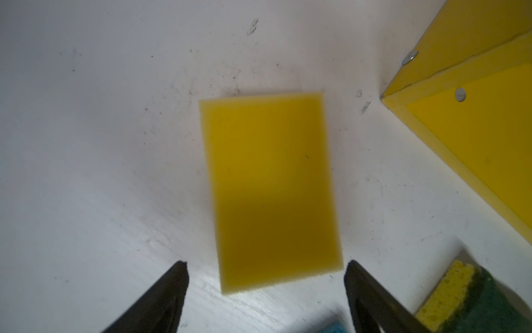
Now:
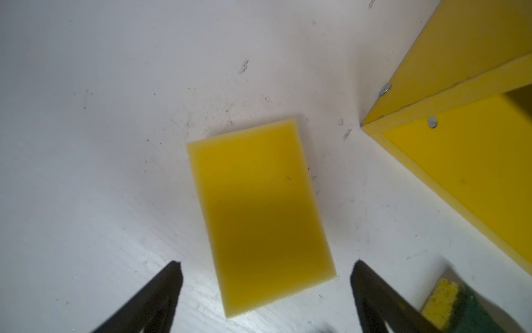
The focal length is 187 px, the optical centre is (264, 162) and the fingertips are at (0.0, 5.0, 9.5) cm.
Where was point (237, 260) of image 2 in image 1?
[243, 243]
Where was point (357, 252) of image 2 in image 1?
[371, 233]
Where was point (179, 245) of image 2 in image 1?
[183, 223]
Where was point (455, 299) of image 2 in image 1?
[471, 280]
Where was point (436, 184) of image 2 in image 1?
[458, 163]
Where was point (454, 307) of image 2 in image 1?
[469, 289]
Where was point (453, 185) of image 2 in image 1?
[476, 164]
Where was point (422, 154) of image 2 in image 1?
[446, 130]
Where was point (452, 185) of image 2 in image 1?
[476, 164]
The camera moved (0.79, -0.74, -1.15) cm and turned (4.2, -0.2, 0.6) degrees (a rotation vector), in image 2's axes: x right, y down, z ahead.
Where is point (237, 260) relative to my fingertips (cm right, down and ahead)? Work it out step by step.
In image 1: (243, 243)
Lens distortion: small
Without the rotation = (243, 243) rotated by (-4.2, 0.2, -0.6) degrees = (244, 260)
Shift in x = 244 - 237 = 7 px, too small to triangulate
Depth by eye: about 11.5 cm
Right of the camera: about -1.7 cm
Down from the camera: about 5.6 cm
Offset = (right, down, depth) - fingertips = (-1.7, 5.6, 11.5) - (0.0, 5.0, 9.5) = (-1.7, 0.6, 2.0) cm
Is that point where the fingertips would close? maybe
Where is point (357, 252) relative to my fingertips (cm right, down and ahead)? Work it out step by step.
In image 1: (371, 233)
Lens distortion: small
Without the rotation = (371, 233) rotated by (-4.2, 0.2, -0.6) degrees = (376, 248)
Shift in x = 376 - 357 = 19 px
Pixels from centre = 376 - 264 = 112 px
Depth = (focal length * move right - pixels from centre * move ahead) / shift = (187 * 0.79 - 112 * (-1.15)) / 19 = (147.73 - (-128.8)) / 19 = 276.53 / 19 = 14.6 cm
Right of the camera: about 7.3 cm
Down from the camera: about 6.6 cm
Offset = (right, down, depth) - fingertips = (7.3, 6.6, 14.6) - (0.0, 5.0, 9.5) = (7.3, 1.6, 5.1) cm
Is that point where the fingertips would close? no
